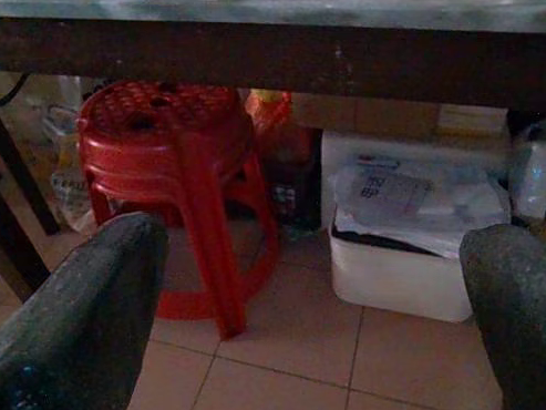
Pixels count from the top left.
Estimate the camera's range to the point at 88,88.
I'd estimate 1.139 m.
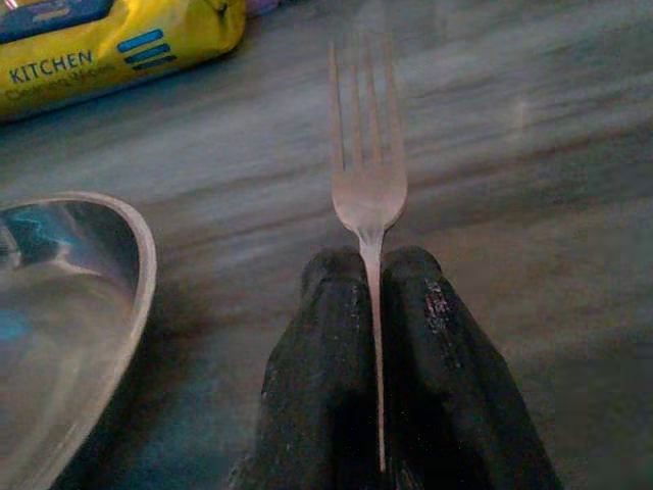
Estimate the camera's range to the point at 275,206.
I'd estimate 0.169 m.
